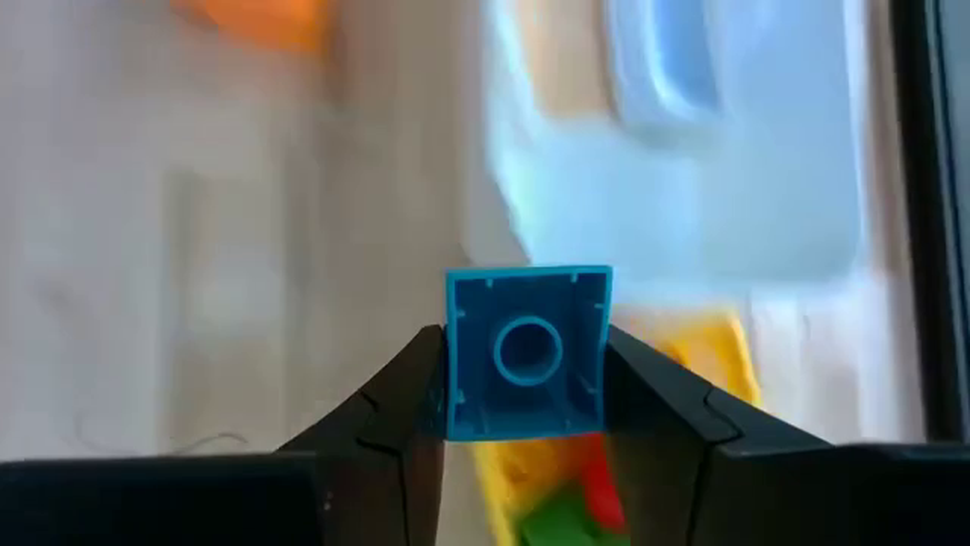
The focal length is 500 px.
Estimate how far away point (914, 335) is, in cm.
30.0
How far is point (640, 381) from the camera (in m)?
0.078
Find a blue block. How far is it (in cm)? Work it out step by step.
Location: (526, 311)
Endpoints: (528, 269), (528, 437)
Span in pixels = 437 - 269 = 168 px
Actual span ~ 3.2 cm
Depth = focal length * actual span / span in pixels = 500 * 3.2 / 168 = 9.5 cm
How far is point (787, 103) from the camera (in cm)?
20.7
